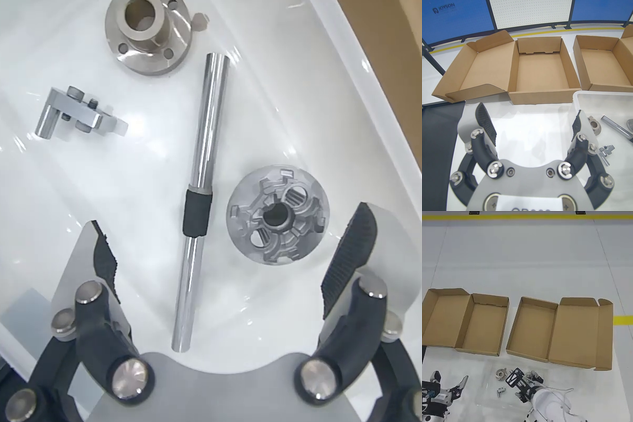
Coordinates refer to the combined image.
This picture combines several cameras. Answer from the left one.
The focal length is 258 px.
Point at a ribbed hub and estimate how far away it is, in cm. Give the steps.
Location: (274, 217)
Opposite edges: (277, 166), (277, 263)
Apparent size = 263 - 166 = 97 px
Physical size ≈ 5.8 cm
Distance from the camera = focal length × physical size / apparent size = 258 × 5.8 / 97 = 15.4 cm
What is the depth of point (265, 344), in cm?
21.3
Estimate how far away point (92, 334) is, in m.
0.069
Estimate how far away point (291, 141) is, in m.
0.190
